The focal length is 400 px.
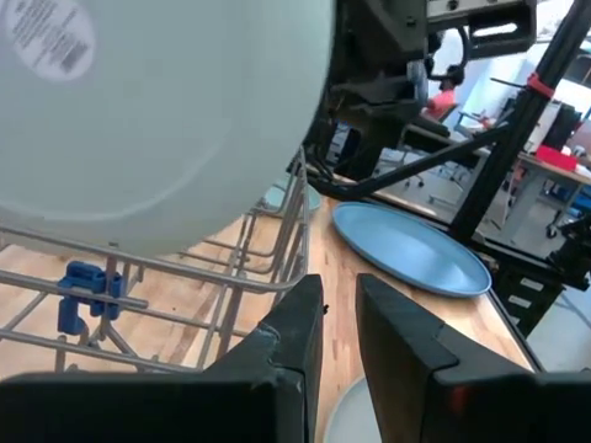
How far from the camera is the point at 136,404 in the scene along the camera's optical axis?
35 millimetres

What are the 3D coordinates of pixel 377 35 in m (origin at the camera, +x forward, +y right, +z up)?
(0.222, 0.046, 0.104)

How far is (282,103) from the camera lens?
6.82 inches

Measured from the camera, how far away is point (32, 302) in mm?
300

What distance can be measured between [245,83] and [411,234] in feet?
1.97

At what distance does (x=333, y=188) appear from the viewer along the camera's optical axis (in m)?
0.80

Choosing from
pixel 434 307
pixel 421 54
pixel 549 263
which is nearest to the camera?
pixel 421 54

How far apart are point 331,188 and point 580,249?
1.713ft

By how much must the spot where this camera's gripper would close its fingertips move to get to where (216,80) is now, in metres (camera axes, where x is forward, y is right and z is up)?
(0.064, -0.047, 0.081)

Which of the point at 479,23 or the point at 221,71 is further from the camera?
the point at 479,23

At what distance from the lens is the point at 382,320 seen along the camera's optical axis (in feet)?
0.26

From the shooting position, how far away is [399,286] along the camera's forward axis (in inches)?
20.65

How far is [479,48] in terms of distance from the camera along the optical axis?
232 millimetres

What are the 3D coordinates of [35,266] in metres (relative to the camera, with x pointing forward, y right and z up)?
(0.336, -0.218, -0.038)

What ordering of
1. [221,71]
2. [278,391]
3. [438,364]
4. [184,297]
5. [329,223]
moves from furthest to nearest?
[329,223], [184,297], [221,71], [438,364], [278,391]

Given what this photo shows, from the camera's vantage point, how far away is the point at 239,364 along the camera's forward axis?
60 millimetres

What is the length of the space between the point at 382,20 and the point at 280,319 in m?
0.20

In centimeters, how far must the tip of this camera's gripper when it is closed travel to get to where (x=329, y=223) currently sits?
55.1

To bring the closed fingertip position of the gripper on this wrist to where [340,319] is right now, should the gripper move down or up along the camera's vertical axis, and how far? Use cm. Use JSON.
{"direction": "down", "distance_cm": 8.3}

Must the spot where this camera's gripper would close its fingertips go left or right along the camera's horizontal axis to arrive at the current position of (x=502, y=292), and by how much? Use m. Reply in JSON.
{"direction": "right", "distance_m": 0.426}

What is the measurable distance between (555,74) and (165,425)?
84.2 centimetres

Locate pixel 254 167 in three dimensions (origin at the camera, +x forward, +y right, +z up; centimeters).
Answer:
(17.4, -1.8, 2.3)

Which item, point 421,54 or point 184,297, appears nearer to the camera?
point 421,54

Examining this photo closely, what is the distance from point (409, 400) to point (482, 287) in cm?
57.3

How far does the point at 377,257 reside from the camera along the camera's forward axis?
571 millimetres

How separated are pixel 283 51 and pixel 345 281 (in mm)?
364
